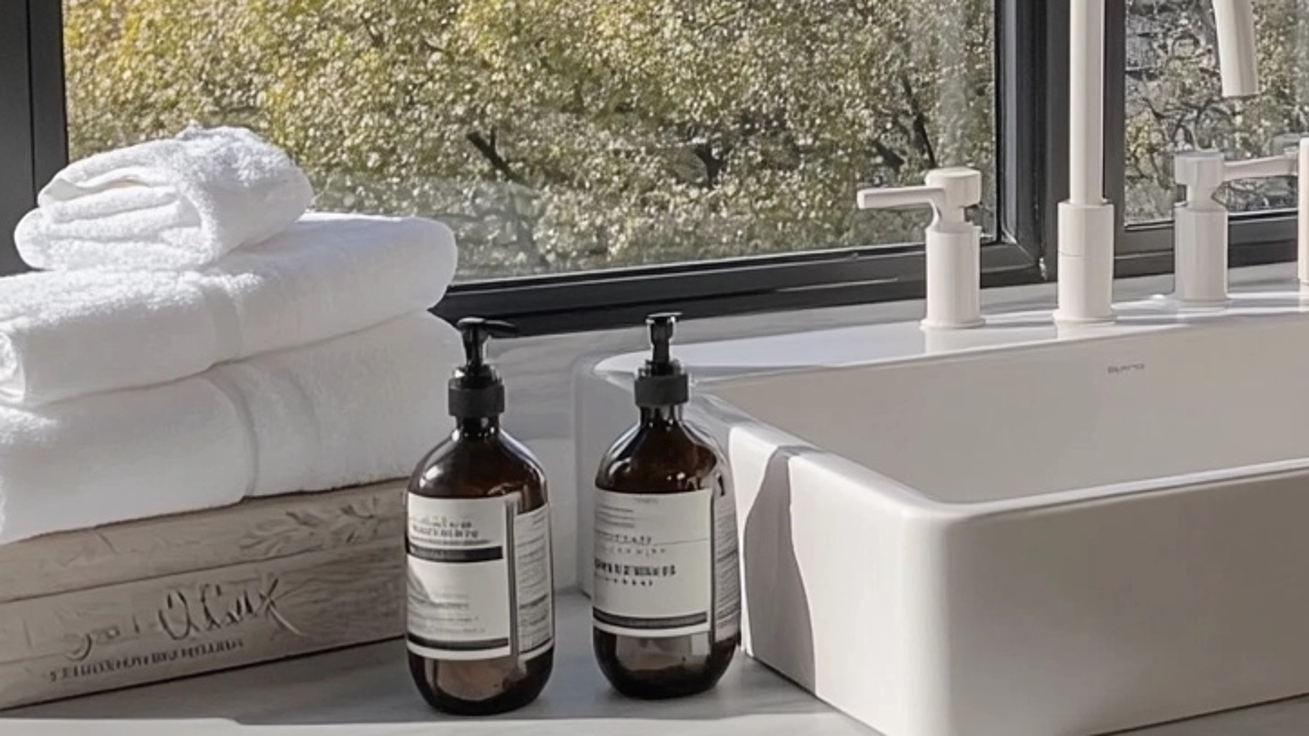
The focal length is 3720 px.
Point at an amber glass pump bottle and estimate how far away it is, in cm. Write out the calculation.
Location: (478, 550)
Edge pixels: (474, 319), (478, 707)
Size in the image = √((478 - 474)² + (707 - 319)²) = 388 px
Physical size ≈ 20.5 cm
Distance = focal length · physical size / size in the image = 3720 · 20.5 / 388 = 196.5 cm
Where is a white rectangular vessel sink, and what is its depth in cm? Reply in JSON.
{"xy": [1280, 503], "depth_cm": 196.3}
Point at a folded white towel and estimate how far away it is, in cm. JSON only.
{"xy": [141, 434], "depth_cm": 197.8}
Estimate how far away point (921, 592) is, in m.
1.894
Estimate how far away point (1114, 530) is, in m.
1.920
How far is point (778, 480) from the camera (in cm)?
200.9
